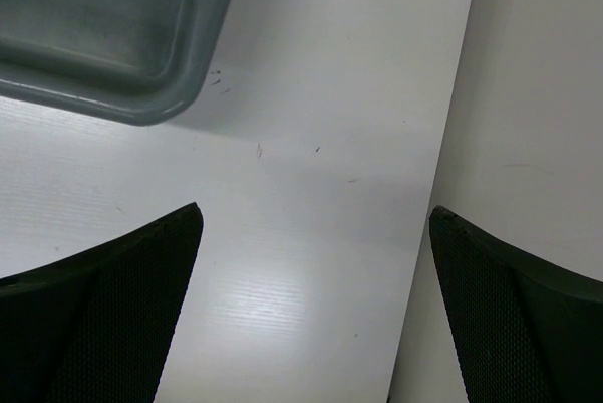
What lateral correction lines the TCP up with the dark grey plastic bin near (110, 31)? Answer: Left by 216 mm
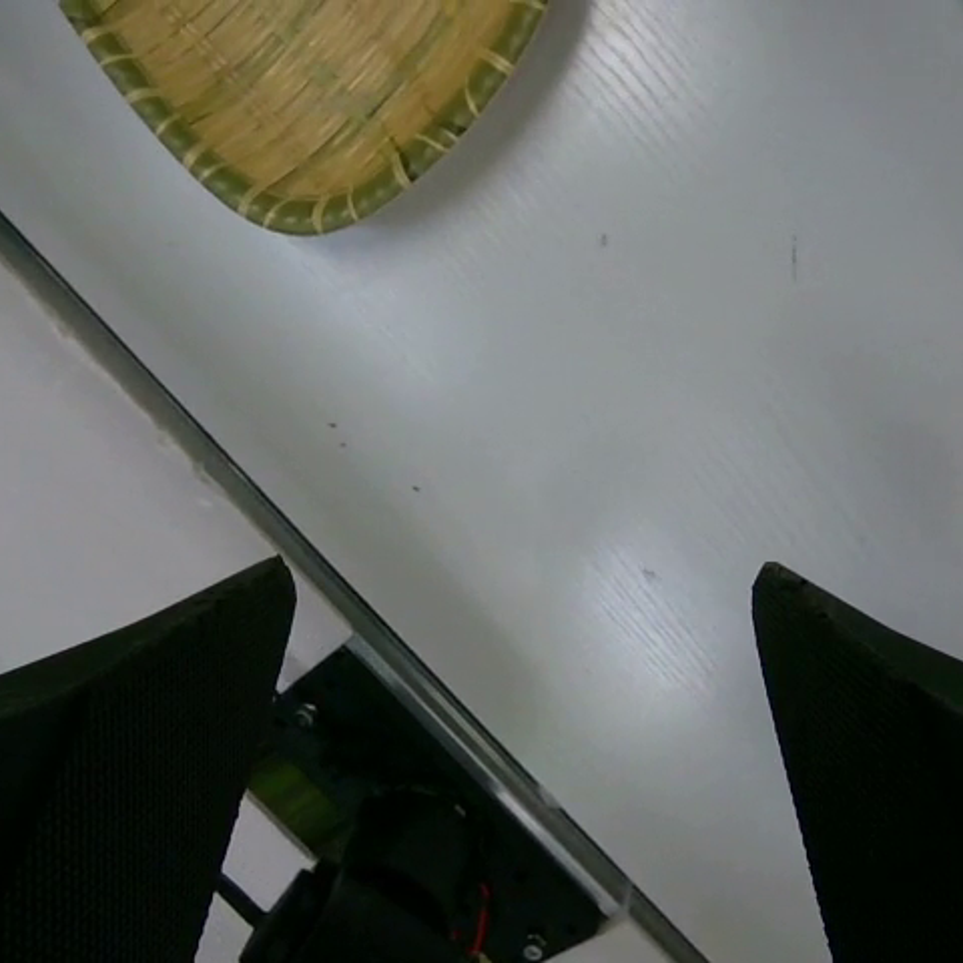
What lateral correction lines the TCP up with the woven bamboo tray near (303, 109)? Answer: Left by 90 mm
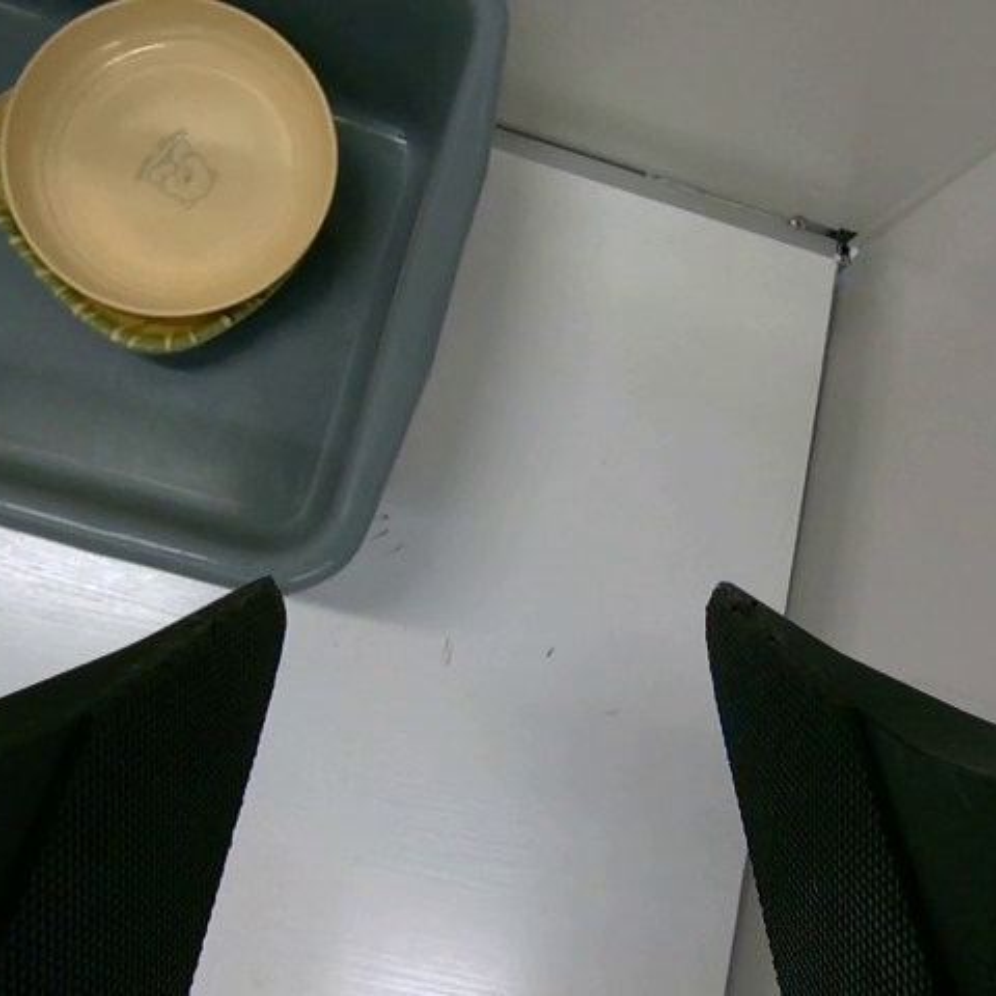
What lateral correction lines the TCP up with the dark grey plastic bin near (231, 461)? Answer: Left by 183 mm
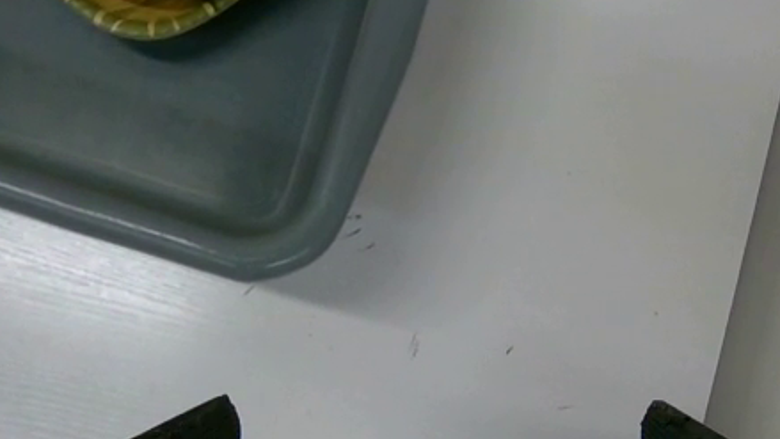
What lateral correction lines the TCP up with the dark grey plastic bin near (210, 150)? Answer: Left by 163 mm
